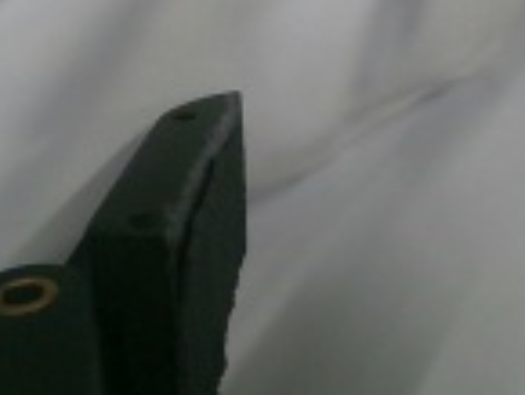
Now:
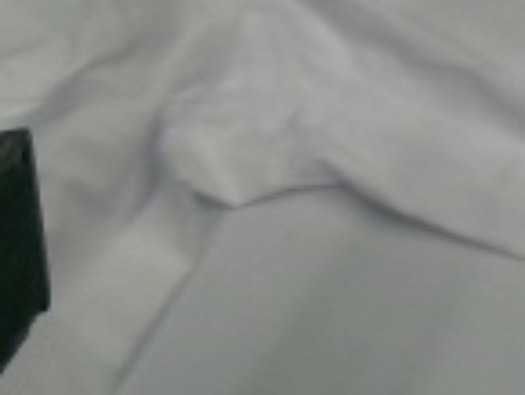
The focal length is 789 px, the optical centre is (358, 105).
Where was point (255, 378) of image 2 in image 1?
out of view
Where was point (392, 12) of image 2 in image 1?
out of view
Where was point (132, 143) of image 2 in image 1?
out of view
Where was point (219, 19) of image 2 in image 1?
out of view
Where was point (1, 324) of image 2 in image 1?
on the gripper
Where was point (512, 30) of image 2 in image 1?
out of view
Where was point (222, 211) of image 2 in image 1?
out of view
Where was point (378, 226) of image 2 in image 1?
out of view
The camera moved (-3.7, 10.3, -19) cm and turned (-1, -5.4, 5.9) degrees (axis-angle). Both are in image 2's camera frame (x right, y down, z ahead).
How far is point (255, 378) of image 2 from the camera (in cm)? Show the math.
Same point in image 1: out of view, so can't triangulate
Depth by eye ≈ 20.9 cm
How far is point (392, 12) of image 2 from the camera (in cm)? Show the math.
Same point in image 1: out of view, so can't triangulate
Depth by eye ≈ 28.6 cm
